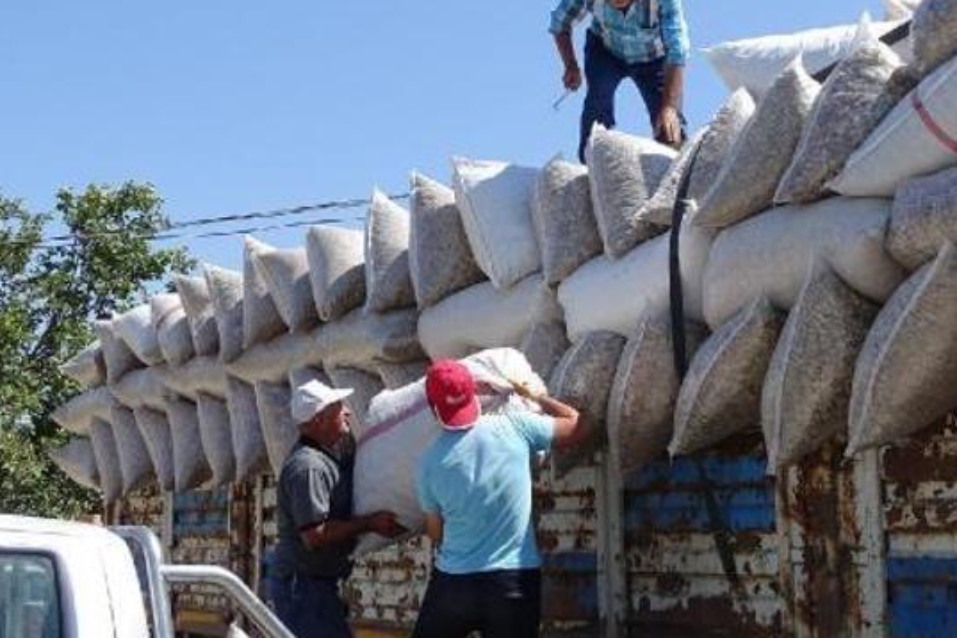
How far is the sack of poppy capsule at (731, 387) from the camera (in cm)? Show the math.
Opposite edges: (768, 299), (670, 456)
True span ≈ 42.9 cm
Span in pixels = √((768 − 670)² + (456 − 299)²) = 185 px
Focal length ≈ 1580 px
Depth = focal length × true span ÷ span in pixels = 1580 × 42.9 ÷ 185 = 366.4 cm
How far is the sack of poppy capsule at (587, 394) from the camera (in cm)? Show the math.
Opposite edges: (593, 332), (562, 475)
True span ≈ 38.6 cm
Span in pixels = √((593 − 562)² + (475 − 332)²) = 146 px
Depth = focal length × true span ÷ span in pixels = 1580 × 38.6 ÷ 146 = 417.7 cm
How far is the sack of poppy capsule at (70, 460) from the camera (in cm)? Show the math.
Opposite edges: (83, 437), (83, 487)
True span ≈ 27.3 cm
Span in pixels = 487 − 437 = 50 px
Depth = focal length × true span ÷ span in pixels = 1580 × 27.3 ÷ 50 = 862.7 cm
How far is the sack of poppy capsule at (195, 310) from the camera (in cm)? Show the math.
Opposite edges: (187, 274), (212, 356)
True span ≈ 37.3 cm
Span in pixels = √((212 − 187)² + (356 − 274)²) = 86 px
Depth = focal length × true span ÷ span in pixels = 1580 × 37.3 ÷ 86 = 685.3 cm
